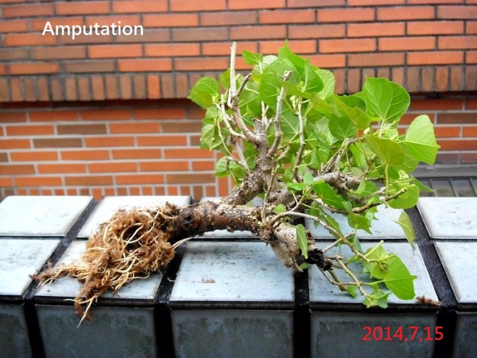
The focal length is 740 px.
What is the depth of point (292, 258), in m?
0.62
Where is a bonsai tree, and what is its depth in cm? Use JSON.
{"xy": [287, 174], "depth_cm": 65.1}
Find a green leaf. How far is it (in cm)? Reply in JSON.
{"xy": [273, 81], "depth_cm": 59.6}
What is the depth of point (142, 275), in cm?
63.9
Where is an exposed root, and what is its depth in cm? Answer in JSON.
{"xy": [118, 254], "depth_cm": 63.2}
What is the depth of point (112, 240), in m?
0.65
